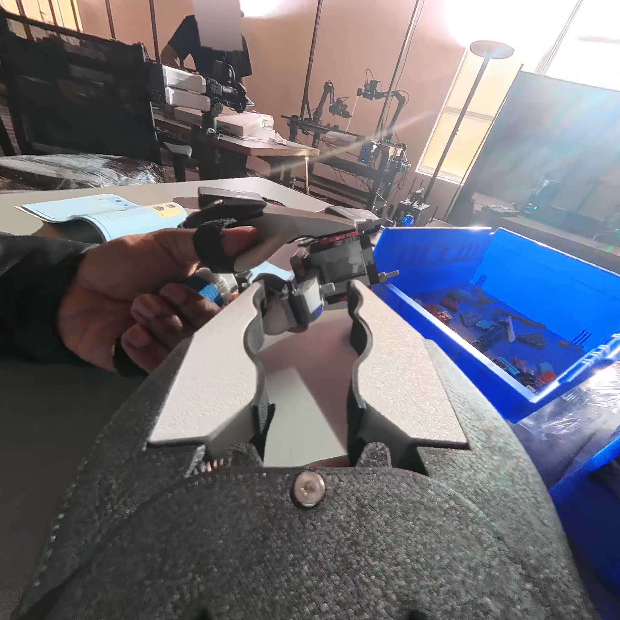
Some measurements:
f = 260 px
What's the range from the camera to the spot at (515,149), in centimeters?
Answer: About 263.7 cm.
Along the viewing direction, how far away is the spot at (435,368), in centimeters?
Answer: About 8.4 cm.
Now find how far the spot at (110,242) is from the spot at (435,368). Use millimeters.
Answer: About 195 mm.
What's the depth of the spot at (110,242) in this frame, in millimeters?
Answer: About 165 mm.
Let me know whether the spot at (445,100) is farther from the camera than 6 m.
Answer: Nope.
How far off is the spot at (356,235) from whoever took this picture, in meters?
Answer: About 0.162 m.
